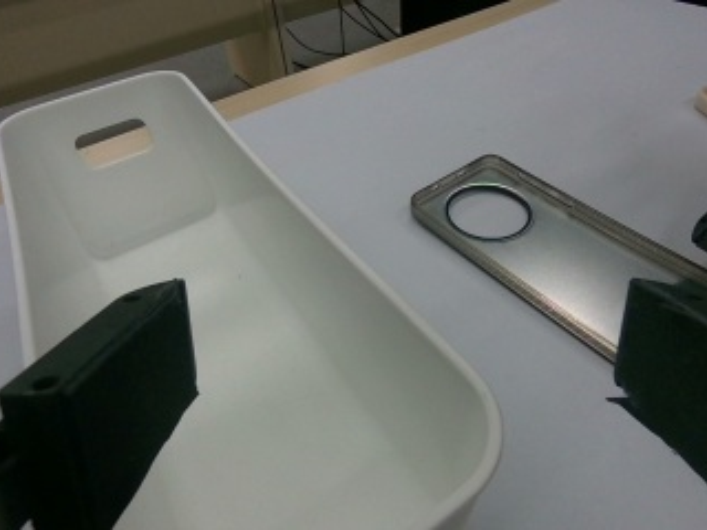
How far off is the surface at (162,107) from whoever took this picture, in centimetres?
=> Approximately 28.2cm.
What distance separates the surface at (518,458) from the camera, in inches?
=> Somewhere near 7.6in.
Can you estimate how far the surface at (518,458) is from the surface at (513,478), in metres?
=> Around 0.009m, point to point.
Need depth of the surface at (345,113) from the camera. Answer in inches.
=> 16.7in or so.
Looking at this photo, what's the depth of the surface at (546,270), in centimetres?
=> The depth is 26.6cm.
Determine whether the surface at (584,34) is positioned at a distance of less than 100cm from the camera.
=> yes
